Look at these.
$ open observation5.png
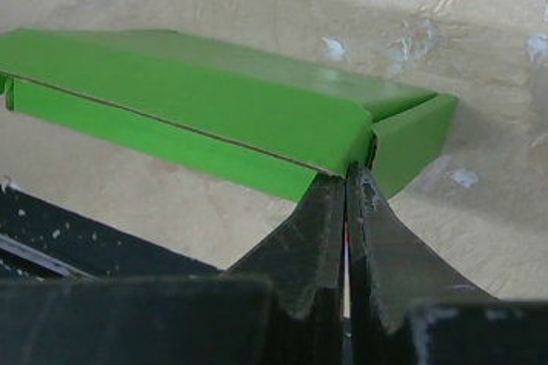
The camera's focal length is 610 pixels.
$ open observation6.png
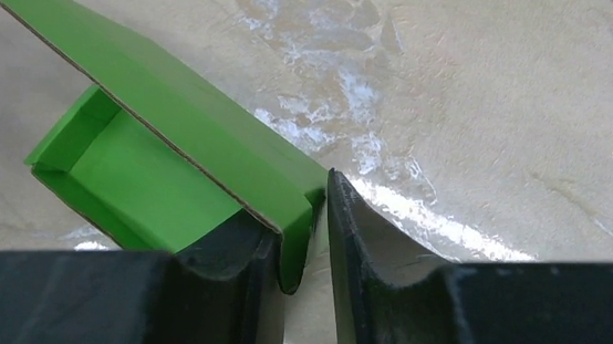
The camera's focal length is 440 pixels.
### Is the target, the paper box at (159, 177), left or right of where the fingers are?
Left

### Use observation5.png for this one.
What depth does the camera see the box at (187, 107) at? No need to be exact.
15 cm

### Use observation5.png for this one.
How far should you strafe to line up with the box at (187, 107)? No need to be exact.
Left 4 cm

